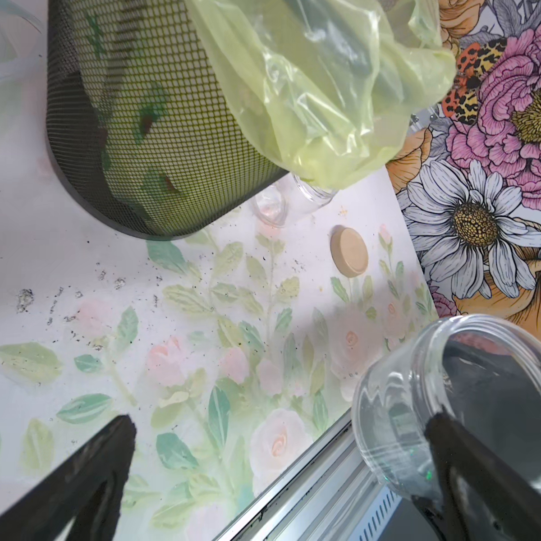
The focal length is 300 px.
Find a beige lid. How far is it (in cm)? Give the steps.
Pixel: (347, 245)
Opposite edges: (343, 228), (355, 276)
Apparent size = √((355 - 343)² + (276 - 228)²) = 49 px
Physical size ≈ 8.1 cm
Distance = focal length · physical size / apparent size = 300 · 8.1 / 49 = 49.6 cm
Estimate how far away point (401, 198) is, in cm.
80.7
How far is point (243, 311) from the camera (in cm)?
37.1
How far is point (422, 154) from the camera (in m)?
0.760
